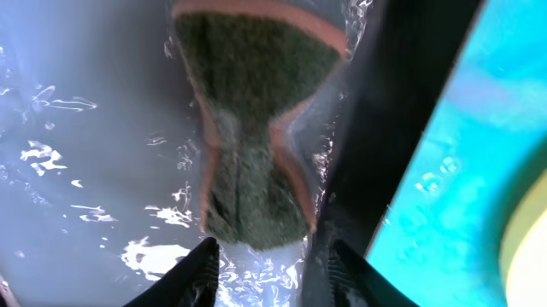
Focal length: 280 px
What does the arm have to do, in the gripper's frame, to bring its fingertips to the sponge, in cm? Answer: 0.4 to the left, 6.2 up and 3.7 forward
